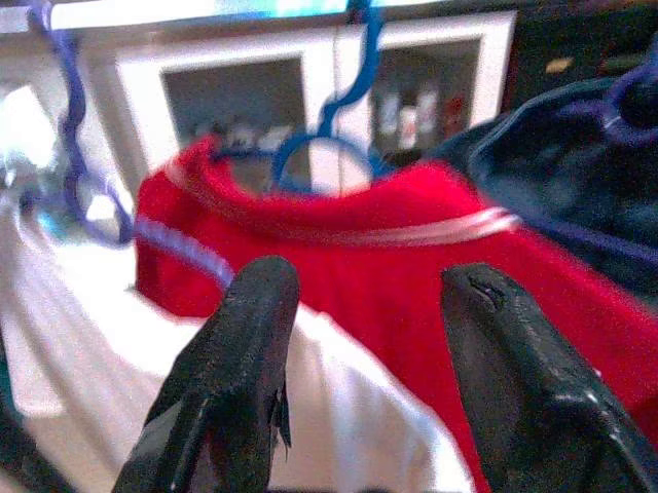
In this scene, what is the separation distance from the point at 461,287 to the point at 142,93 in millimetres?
747

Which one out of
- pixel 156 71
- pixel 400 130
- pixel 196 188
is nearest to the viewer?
pixel 196 188

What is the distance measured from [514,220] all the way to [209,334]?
15.2 cm

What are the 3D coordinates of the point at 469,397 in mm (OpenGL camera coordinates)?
(28, -31, -85)

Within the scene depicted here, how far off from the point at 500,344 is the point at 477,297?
0.038ft

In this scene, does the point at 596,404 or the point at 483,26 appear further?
the point at 483,26

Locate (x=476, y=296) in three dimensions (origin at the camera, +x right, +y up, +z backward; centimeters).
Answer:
(2.7, -1.0, -8.0)

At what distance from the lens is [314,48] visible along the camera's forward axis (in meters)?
0.748

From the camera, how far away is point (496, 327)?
71 millimetres

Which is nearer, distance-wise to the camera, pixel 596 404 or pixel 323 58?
pixel 596 404

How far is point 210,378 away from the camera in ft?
0.199

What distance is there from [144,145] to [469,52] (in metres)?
0.653

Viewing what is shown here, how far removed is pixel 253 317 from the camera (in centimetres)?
7.1

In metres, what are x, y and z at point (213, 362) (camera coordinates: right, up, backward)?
(-0.018, -0.018, -0.063)

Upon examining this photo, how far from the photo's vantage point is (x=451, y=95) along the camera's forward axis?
91.7cm

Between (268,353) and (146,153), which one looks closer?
(268,353)

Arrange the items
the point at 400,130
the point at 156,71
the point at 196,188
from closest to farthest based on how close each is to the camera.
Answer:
1. the point at 196,188
2. the point at 156,71
3. the point at 400,130

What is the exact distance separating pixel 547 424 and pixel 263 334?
4.4 cm

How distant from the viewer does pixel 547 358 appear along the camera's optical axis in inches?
2.48

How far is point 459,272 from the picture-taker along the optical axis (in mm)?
91

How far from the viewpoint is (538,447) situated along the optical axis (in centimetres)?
6.2

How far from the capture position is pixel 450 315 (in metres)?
0.094
